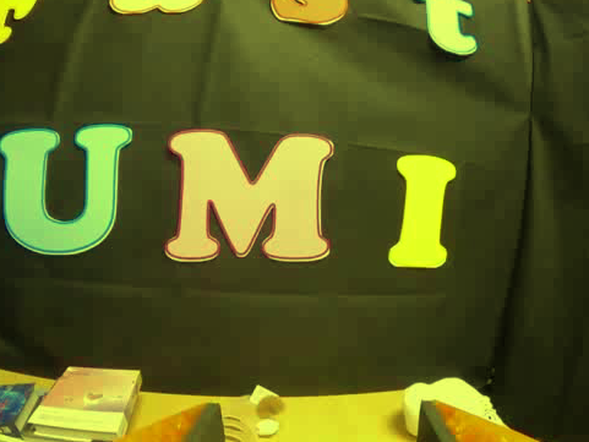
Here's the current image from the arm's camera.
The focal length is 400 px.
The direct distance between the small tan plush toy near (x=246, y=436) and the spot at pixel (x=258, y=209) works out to 52.1 centimetres.
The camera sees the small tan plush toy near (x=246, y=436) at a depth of 54.8 centimetres.
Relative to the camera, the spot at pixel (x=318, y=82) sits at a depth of 88.2 centimetres.
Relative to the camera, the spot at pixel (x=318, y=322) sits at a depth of 87.9 centimetres.
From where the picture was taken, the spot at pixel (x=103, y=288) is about 82.2 centimetres away.
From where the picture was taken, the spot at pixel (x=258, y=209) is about 86.3 centimetres away.
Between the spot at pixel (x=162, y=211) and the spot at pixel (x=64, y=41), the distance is 57.7 centimetres.
